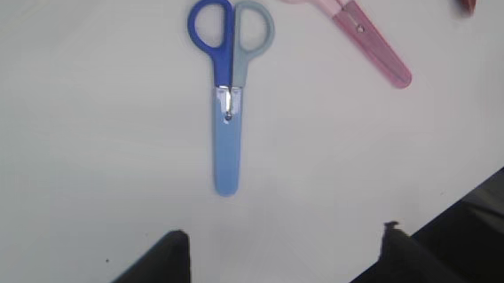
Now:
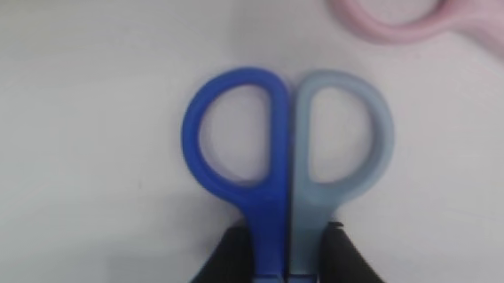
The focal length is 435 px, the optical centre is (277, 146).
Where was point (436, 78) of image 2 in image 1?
[303, 19]
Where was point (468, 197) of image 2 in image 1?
[313, 71]
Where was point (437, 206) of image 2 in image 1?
[301, 73]
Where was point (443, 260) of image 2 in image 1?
[302, 98]
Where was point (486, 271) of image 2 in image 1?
[320, 107]
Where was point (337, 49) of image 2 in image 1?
[267, 0]
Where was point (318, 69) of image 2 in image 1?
[259, 7]
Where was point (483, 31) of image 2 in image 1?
[320, 3]
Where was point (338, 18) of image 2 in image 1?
out of view
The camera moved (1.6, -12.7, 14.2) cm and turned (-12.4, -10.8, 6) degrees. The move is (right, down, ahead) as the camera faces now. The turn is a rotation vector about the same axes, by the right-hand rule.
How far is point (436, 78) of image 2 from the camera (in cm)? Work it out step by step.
Match in image 1: (303, 19)
Lens distortion: small
Corrected for the turn = (303, 19) rotated by (12.4, 10.8, -6) degrees = (373, -105)
Parallax in y = -105 − 78 = -183 px
Pixels from centre = -105 − 146 = -251 px
Depth = (focal length × move down − pixels from centre × move ahead) / parallax = (435 × (-12.7) − (-251) × 14.2) / (-183) = (-5524.5 − (-3564.2)) / (-183) = -1960.3 / (-183) = 10.7 cm
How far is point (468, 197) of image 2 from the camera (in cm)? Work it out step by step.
Match in image 1: (313, 71)
Lens distortion: small
Corrected for the turn = (313, 71) rotated by (12.4, 10.8, -6) degrees = (389, -44)
Parallax in y = -44 − 197 = -241 px
Pixels from centre = -44 − 146 = -190 px
Depth = (focal length × move down − pixels from centre × move ahead) / parallax = (435 × (-12.7) − (-190) × 14.2) / (-241) = (-5524.5 − (-2698)) / (-241) = -2826.5 / (-241) = 11.7 cm
